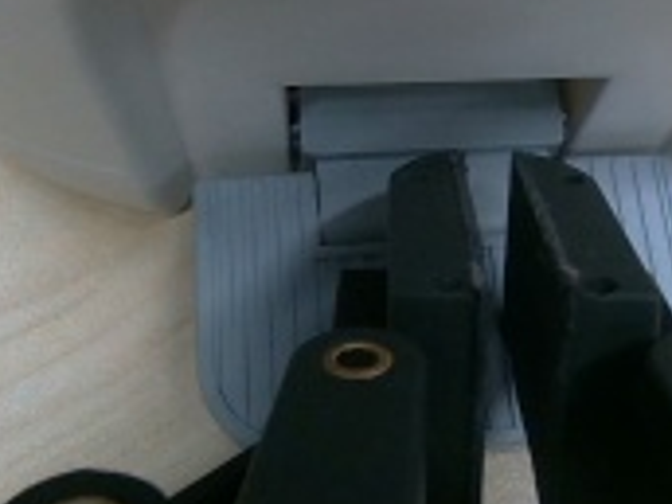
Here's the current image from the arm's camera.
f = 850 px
<question>Now find how far the ribbed grey foot pedal @ column 255, row 271 is from the spot at pixel column 48, row 119. Measure in inches. Answer in a sentence.</question>
<answer>The distance separating the spot at pixel column 48, row 119 and the ribbed grey foot pedal @ column 255, row 271 is roughly 1.1 in.</answer>
